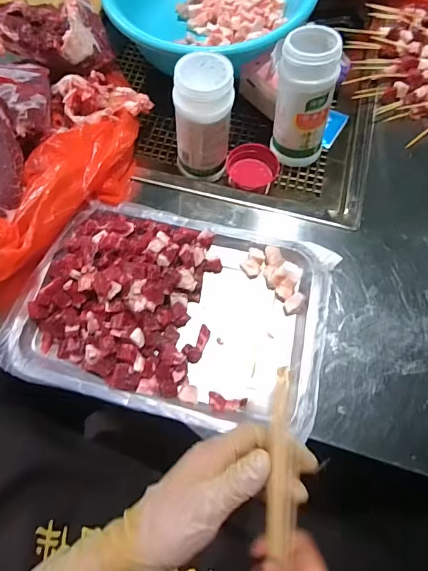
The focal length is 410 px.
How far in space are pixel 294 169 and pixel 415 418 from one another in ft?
1.006

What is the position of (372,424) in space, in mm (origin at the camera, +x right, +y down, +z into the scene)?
(150, 128, 432)

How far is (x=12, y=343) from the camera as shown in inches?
16.81

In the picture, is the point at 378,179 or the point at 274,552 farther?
the point at 378,179

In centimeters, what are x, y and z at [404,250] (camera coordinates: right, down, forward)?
(21.5, -4.4, 48.6)

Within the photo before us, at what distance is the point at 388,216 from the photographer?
0.500 metres

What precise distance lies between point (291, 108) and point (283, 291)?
203mm

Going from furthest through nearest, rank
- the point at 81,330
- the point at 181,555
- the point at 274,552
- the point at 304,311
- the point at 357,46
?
the point at 357,46
the point at 304,311
the point at 81,330
the point at 274,552
the point at 181,555

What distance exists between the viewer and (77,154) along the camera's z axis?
428mm

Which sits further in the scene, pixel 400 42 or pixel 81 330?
pixel 400 42

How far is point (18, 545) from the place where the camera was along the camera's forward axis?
0.429 meters

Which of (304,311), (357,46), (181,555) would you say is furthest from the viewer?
(357,46)

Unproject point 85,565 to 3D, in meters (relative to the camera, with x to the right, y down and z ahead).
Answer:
(-0.085, 0.179, 0.295)

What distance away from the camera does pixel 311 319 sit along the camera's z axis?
440mm

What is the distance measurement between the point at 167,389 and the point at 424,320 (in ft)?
0.910

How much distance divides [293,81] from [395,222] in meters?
0.207

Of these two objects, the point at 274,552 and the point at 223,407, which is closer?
the point at 274,552

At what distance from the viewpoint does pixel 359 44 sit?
22.42 inches

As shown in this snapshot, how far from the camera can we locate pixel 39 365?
42.2cm

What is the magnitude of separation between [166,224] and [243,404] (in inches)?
8.12

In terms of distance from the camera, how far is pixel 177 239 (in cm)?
45.2

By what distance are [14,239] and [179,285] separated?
0.561ft

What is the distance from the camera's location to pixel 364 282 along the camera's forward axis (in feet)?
1.546
